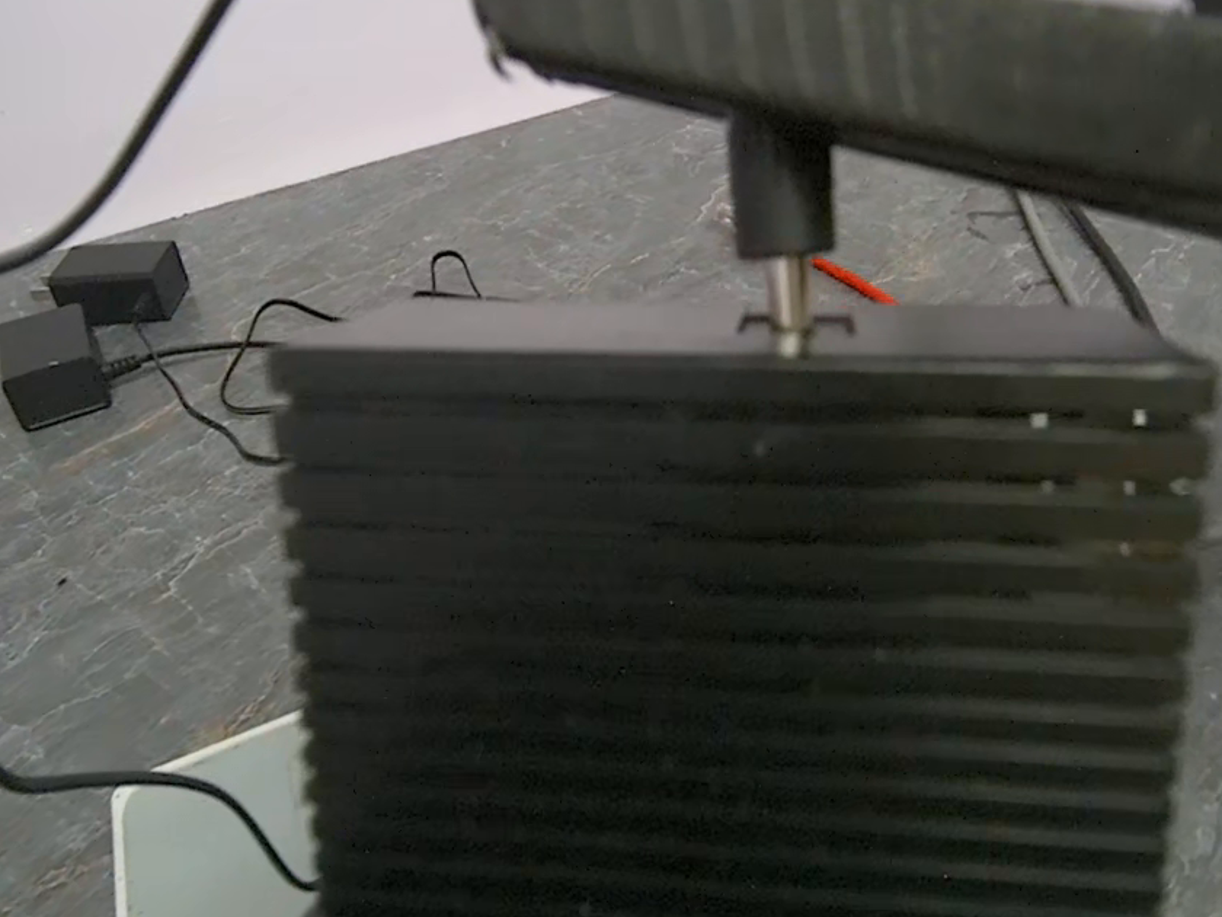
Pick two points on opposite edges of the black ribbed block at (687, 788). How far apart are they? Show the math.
Real size ≈ 5.8 cm
Endpoints: (312, 788), (1170, 790)
Apparent size = sqrt((1170 - 312)^2 + (790 - 788)^2) = 858 px
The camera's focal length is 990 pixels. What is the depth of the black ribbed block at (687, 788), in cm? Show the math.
Distance from the camera = focal length * real size / apparent size = 990 * 5.8 / 858 = 6.7 cm
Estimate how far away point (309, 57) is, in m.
0.603
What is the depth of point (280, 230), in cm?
55.4
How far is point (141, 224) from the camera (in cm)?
57.9
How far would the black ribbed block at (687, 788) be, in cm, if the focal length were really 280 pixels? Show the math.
Distance from the camera = focal length * real size / apparent size = 280 * 5.8 / 858 = 1.9 cm
